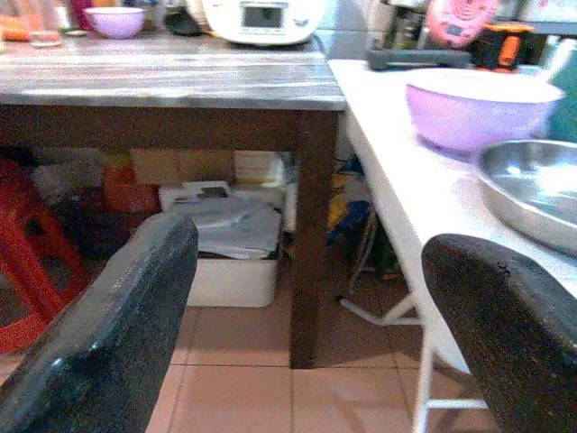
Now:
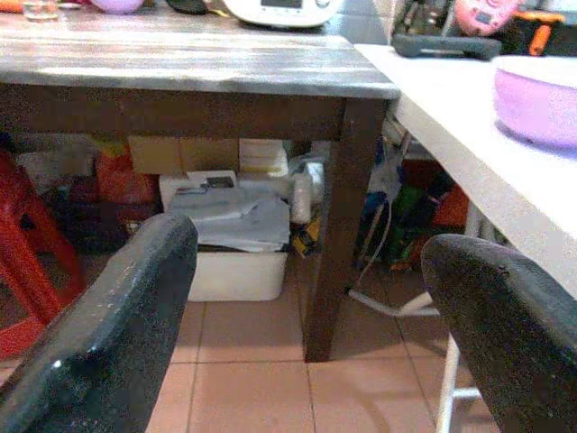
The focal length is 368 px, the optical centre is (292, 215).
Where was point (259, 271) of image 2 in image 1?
[248, 278]
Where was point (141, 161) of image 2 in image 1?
[142, 172]
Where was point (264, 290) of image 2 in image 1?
[255, 297]
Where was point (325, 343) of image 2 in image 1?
[309, 350]
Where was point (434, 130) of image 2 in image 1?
[365, 139]
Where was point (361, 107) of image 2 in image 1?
[314, 119]
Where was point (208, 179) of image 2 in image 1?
[203, 190]
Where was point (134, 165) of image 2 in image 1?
[136, 176]
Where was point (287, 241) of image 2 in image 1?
[273, 248]
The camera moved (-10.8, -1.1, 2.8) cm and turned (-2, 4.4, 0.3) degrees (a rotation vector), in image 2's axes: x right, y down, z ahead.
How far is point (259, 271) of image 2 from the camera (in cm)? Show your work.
Match in image 1: (248, 278)
Lens distortion: small
Without the rotation = (248, 278) rotated by (2, -4.4, -0.3) degrees = (220, 266)
Disparity in x = 220 − 259 = -39 px
Pixels from centre = 220 − 292 = -72 px
Depth = (focal length × move right − pixels from centre × move ahead) ÷ disparity = (368 × (-10.8) − (-72) × 2.8) ÷ (-39) = (-3974.4 − (-201.6)) ÷ (-39) = -3772.8 ÷ (-39) = 96.7 cm
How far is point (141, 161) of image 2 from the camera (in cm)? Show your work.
Match in image 1: (142, 172)
Lens distortion: small
Without the rotation = (142, 172) rotated by (2, -4.4, -0.3) degrees = (107, 158)
Disparity in x = 107 − 141 = -34 px
Pixels from centre = 107 − 292 = -185 px
Depth = (focal length × move right − pixels from centre × move ahead) ÷ disparity = (368 × (-10.8) − (-185) × 2.8) ÷ (-34) = (-3974.4 − (-518)) ÷ (-34) = -3456.4 ÷ (-34) = 101.7 cm
